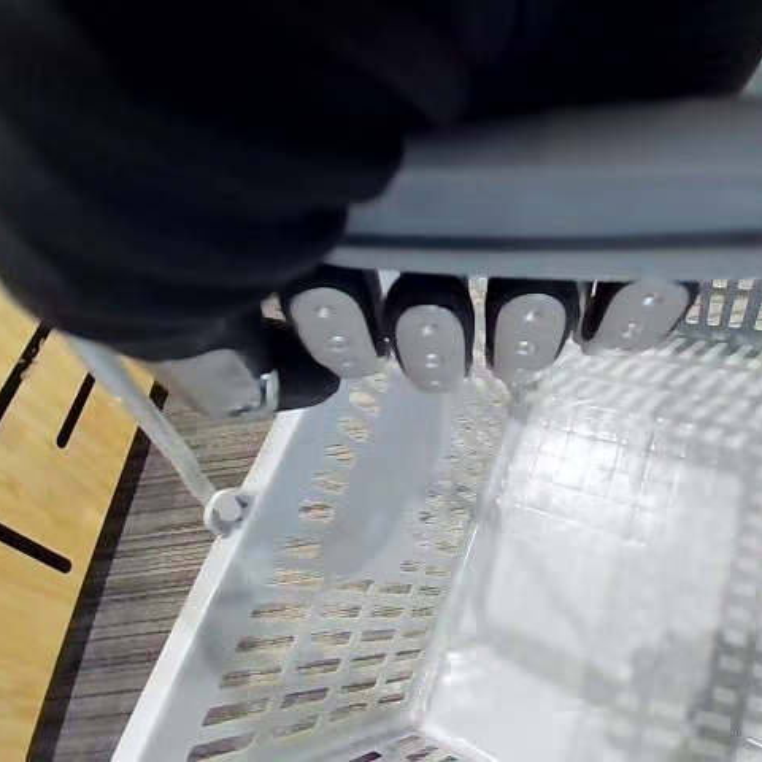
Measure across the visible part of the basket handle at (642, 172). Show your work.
True size: about 1.9 cm
Edges: (642, 108), (642, 277)
Size in the image = 277 - 108 = 169 px
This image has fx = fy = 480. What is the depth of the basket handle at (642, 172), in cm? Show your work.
Depth = focal length * true size / size in the image = 480 * 1.9 / 169 = 5.4 cm
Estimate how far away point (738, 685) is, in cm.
27.4
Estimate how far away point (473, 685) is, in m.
0.313
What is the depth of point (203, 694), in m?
0.175
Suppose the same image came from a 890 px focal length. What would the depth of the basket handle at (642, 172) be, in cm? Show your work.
Depth = focal length * true size / size in the image = 890 * 1.9 / 169 = 10.0 cm
